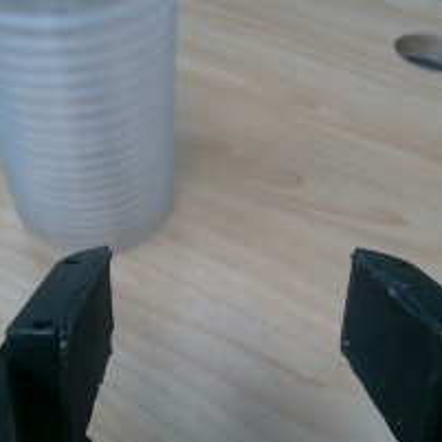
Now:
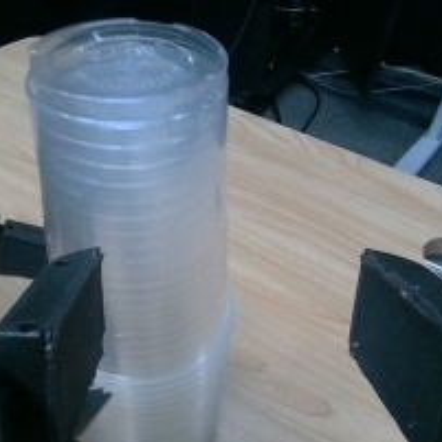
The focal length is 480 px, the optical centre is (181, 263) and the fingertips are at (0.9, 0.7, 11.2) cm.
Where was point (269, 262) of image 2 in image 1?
[226, 60]
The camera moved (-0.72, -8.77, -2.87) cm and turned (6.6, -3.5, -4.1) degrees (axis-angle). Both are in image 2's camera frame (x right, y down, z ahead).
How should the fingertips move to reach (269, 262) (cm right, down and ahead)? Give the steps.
In image 1: (226, 60)
Lens distortion: small
Without the rotation = (226, 60) rotated by (-6.6, 3.5, 4.1) degrees = (265, 126)
Parallax in y = 126 − 262 = -136 px
Pixels from centre = 126 − 263 = -137 px
Depth = (focal length × move down − pixels from centre × move ahead) ÷ parallax = (480 × (-8.77) − (-137) × (-2.87)) ÷ (-136) = (-4209.6 − 393.19) ÷ (-136) = -4602.79 ÷ (-136) = 33.8 cm
Right of the camera = (x − centre x) × depth ÷ focal length = (269 − 181) × 33.8 ÷ 480 = 6.2 cm
Down from the camera = (y − centre y) × depth ÷ focal length = (262 − 263) × 33.8 ÷ 480 = -0.1 cm
From the fingertips = (right, down, depth) − fingertips = (6.2, -0.1, 33.8) − (0.9, 0.7, 11.2) = (5.3, -0.8, 22.6) cm
Between the fingers? no
